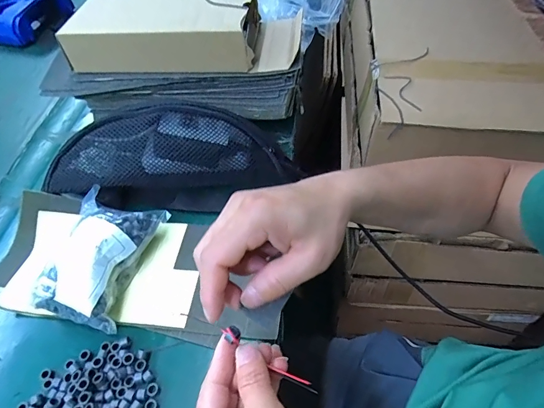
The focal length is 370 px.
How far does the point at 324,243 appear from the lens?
23.8 centimetres

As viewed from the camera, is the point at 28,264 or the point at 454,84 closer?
the point at 28,264

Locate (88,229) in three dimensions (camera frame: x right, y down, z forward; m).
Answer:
(-0.187, 0.026, 0.372)

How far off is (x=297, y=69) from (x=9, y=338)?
0.430 m

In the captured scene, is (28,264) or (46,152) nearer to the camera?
(28,264)

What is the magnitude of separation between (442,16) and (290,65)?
452mm

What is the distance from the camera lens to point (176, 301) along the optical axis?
371 mm

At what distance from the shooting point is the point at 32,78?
0.641 metres

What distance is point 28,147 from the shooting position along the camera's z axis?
537mm

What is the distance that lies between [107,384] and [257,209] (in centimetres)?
23.2

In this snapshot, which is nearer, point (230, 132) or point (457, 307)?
point (230, 132)

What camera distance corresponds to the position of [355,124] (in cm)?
65.1

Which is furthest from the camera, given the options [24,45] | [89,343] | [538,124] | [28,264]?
[24,45]

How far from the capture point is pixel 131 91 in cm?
48.4

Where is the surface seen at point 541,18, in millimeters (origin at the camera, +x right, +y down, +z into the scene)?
(431, -296, 586)

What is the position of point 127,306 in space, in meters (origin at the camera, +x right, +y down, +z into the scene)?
(-0.149, 0.106, 0.377)

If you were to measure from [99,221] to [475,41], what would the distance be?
0.690 m

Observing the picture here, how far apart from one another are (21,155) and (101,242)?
0.278 meters

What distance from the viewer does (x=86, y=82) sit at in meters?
0.475

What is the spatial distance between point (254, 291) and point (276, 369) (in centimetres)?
6.7

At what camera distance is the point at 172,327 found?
0.356m

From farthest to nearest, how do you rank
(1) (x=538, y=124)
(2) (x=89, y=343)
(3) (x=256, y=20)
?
(3) (x=256, y=20) > (1) (x=538, y=124) > (2) (x=89, y=343)

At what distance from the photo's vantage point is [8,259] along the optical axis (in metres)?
0.420
